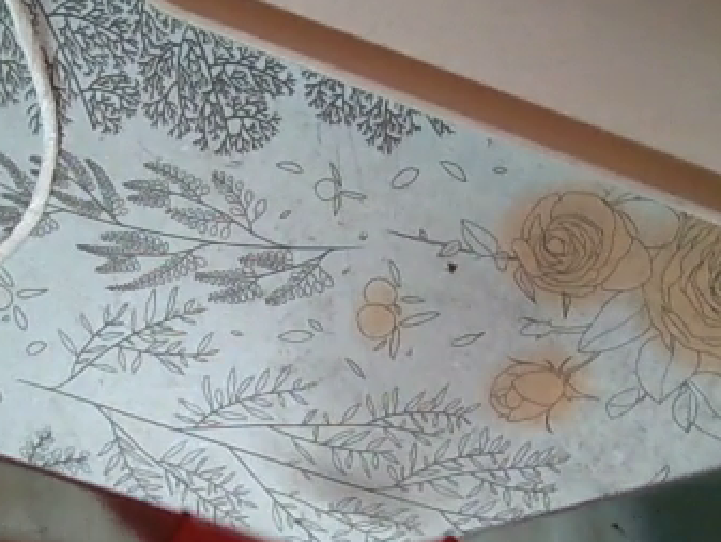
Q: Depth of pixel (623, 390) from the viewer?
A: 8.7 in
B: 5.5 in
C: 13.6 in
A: A
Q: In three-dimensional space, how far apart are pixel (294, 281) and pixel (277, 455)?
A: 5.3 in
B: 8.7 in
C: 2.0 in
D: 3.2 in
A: C
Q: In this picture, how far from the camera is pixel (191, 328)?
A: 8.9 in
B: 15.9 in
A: A
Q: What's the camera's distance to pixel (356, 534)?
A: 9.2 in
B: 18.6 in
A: A
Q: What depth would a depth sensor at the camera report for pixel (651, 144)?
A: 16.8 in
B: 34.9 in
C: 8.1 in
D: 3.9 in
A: C
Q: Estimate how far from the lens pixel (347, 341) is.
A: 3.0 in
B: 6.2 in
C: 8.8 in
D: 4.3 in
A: C
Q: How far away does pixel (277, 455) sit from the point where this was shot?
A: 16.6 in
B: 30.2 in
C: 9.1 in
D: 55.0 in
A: C
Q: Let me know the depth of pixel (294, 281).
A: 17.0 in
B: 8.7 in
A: B
